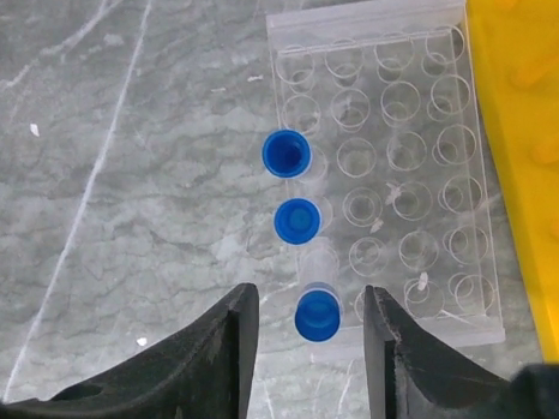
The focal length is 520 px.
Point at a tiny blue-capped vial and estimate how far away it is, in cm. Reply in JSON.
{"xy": [288, 149], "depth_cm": 14.5}
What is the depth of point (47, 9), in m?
0.233
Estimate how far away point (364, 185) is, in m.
0.228
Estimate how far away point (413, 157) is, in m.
0.226
